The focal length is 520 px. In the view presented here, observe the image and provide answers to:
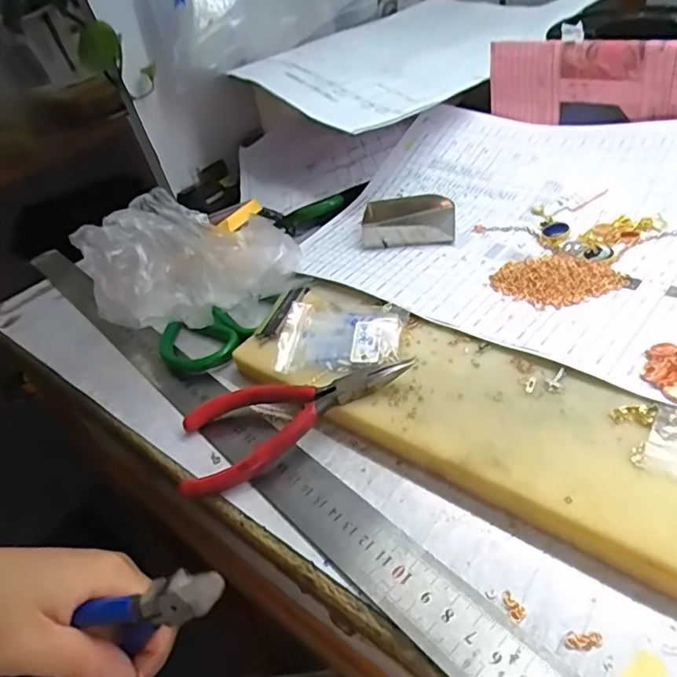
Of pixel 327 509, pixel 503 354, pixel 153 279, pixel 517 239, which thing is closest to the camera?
pixel 327 509

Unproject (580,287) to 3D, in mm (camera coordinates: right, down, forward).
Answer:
(130, -28, 282)

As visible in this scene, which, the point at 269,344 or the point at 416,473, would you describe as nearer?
the point at 416,473

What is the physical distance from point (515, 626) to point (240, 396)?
0.552 ft

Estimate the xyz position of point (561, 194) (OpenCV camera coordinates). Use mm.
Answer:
(152, -98, 355)

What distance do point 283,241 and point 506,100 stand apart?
0.214 meters

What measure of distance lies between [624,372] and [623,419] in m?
0.027

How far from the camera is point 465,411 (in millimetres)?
240

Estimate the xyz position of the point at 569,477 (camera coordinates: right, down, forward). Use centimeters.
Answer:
(8.8, 5.3, 20.1)

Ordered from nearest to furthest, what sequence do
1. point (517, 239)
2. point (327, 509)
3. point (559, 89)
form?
point (327, 509)
point (517, 239)
point (559, 89)

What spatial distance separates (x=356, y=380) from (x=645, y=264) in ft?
0.567

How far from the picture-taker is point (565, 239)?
0.319 m

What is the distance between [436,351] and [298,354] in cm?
7.5

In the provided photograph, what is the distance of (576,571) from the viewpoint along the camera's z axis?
19.2 centimetres

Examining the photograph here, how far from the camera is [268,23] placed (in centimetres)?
50.1

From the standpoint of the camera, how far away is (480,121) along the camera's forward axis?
42.2 centimetres

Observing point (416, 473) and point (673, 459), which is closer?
point (673, 459)

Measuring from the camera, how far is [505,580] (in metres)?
0.195

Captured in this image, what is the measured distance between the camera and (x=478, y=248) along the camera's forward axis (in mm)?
333

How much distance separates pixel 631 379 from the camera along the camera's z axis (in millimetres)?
229

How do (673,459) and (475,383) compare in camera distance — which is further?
(475,383)

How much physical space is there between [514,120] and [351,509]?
0.335m

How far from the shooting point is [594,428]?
21.7 centimetres
